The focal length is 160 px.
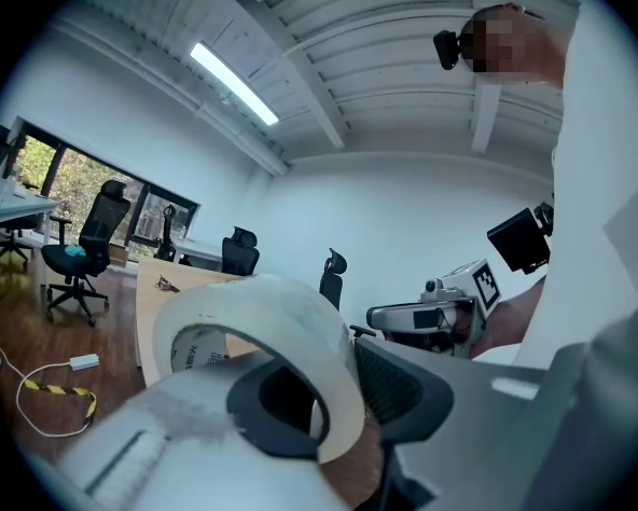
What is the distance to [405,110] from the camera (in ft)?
4.346

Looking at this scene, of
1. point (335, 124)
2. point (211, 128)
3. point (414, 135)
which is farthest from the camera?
point (211, 128)

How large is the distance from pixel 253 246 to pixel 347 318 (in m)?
1.195

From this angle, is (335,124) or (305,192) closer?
(335,124)

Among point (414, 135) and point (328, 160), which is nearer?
point (414, 135)

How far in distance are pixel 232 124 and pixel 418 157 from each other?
2.430 meters

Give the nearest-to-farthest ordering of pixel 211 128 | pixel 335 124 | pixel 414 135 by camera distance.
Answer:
1. pixel 414 135
2. pixel 335 124
3. pixel 211 128

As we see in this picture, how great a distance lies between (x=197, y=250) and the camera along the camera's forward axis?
1.657m

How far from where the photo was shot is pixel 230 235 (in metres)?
2.742

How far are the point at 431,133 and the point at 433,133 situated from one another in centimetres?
2.6

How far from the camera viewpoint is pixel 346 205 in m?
1.818

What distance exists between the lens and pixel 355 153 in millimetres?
1867

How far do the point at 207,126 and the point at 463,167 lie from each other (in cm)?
367.5

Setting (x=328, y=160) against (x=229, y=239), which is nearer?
(x=229, y=239)

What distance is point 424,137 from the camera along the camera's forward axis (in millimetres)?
1419

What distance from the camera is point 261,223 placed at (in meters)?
2.516

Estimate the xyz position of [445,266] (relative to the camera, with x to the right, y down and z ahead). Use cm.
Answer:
(108.2, 10.1, 116.5)

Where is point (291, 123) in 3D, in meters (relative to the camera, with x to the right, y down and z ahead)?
(-0.456, -2.041, 2.101)

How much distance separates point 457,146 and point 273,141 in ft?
9.549

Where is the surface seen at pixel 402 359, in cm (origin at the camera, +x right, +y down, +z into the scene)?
(3.6, 4.6, 6.0)

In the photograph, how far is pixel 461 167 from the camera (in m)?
1.223

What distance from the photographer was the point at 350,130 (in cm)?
194.7

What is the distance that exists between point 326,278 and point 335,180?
1486 millimetres
